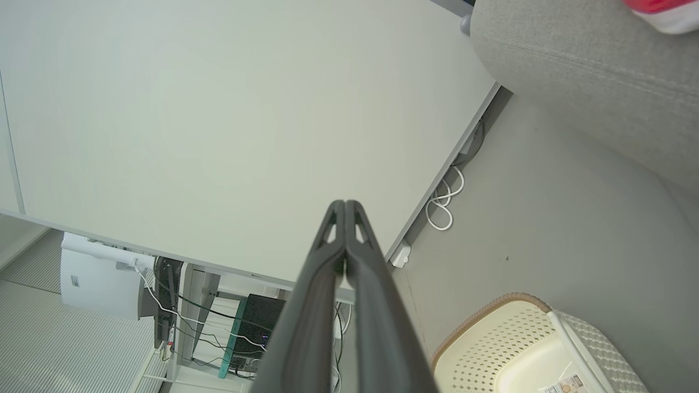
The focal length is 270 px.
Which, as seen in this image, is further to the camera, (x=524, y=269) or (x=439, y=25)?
(x=439, y=25)

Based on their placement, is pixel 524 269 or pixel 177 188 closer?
pixel 524 269

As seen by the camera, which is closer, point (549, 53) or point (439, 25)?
point (549, 53)

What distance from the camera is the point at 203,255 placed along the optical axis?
0.896 m

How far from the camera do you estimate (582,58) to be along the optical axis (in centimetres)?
19.3

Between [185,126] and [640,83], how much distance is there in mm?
793

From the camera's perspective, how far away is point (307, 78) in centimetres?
63.1

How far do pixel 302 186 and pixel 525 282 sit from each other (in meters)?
0.590

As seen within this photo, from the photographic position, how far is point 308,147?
722 mm

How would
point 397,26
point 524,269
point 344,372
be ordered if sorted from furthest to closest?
point 344,372 → point 397,26 → point 524,269

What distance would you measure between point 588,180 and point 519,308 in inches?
10.94

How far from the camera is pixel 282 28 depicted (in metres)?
0.574

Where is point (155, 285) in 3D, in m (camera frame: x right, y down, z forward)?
(-0.718, 0.343, 0.974)

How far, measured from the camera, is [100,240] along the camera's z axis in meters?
0.855

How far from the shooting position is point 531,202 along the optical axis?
1.853 feet

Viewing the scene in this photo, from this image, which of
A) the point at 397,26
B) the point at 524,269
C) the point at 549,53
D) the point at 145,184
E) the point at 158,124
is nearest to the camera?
the point at 549,53

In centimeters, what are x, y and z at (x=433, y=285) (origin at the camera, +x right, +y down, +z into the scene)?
(25.7, 27.2, 78.6)

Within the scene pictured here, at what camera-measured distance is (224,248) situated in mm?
887

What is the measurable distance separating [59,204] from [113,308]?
1.553 feet

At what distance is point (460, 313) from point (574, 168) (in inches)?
16.21

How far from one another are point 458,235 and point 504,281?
0.195 metres

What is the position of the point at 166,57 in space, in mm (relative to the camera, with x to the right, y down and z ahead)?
(-409, -310, 586)

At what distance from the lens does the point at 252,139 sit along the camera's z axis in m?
0.699
